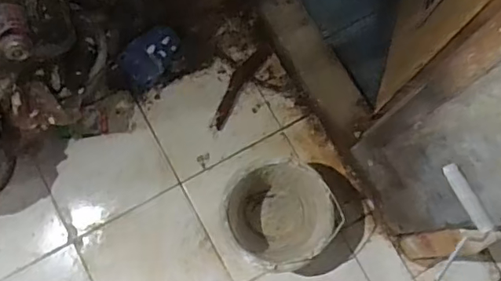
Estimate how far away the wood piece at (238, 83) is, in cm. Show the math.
Edges: (269, 44), (215, 125)
Physical size ≈ 25.8 cm
Apparent size = √((269 − 215)² + (125 − 44)²) = 97 px
Focal length ≈ 530 px
Depth = focal length × physical size / apparent size = 530 × 25.8 / 97 = 141.0 cm
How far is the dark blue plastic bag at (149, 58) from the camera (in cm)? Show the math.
Edges: (173, 29), (127, 79)
Physical size ≈ 17.4 cm
Apparent size = √((173 − 127)² + (79 − 29)²) = 68 px
Depth = focal length × physical size / apparent size = 530 × 17.4 / 68 = 135.6 cm
